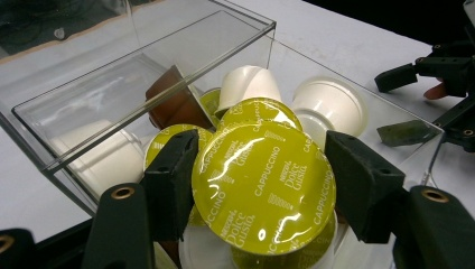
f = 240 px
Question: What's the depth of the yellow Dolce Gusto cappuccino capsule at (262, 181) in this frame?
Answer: 0.088 metres.

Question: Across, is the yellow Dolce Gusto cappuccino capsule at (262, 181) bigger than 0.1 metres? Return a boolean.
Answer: False

